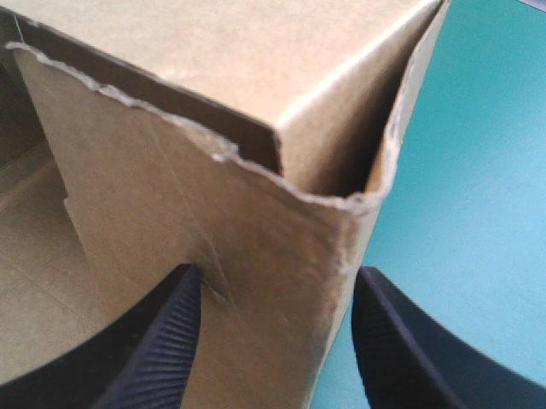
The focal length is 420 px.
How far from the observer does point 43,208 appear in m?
0.314

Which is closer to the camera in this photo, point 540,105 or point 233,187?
point 233,187

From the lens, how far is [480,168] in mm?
319

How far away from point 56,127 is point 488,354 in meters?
0.249

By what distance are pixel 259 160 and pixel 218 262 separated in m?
0.038

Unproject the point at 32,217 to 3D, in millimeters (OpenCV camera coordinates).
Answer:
(-174, 24, 310)

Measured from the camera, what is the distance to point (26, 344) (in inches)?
10.10

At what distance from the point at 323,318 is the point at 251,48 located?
7.0 centimetres

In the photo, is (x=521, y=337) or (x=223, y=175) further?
(x=521, y=337)

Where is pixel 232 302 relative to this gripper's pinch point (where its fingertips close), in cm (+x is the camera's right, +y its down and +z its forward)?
(-1.3, 0.4, 0.5)

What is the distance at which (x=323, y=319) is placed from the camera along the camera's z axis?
0.107 m

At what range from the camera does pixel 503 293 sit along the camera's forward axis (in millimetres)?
263

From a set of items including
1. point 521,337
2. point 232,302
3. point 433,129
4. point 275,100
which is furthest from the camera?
point 433,129

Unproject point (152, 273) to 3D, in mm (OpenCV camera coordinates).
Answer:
(-44, 33, 154)

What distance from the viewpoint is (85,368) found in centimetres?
6.9

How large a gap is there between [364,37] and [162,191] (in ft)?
0.220

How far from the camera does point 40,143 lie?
350 millimetres

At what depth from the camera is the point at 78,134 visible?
127mm

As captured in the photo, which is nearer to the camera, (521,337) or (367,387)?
(367,387)

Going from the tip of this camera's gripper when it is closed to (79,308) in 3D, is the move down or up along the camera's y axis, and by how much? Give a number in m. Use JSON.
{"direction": "down", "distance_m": 0.046}

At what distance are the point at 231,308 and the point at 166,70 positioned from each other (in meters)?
0.073

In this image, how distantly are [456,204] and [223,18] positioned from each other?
24.4cm

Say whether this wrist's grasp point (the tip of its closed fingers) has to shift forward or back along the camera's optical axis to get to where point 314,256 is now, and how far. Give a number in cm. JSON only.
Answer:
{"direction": "back", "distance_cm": 3.0}

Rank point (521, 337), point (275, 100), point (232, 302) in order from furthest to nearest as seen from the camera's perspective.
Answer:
point (521, 337)
point (232, 302)
point (275, 100)

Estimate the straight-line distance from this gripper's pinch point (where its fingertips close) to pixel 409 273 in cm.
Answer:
17.8

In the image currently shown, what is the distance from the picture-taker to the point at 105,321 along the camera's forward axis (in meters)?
0.263

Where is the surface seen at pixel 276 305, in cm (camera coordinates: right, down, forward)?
(0.1, 3.2, 11.3)
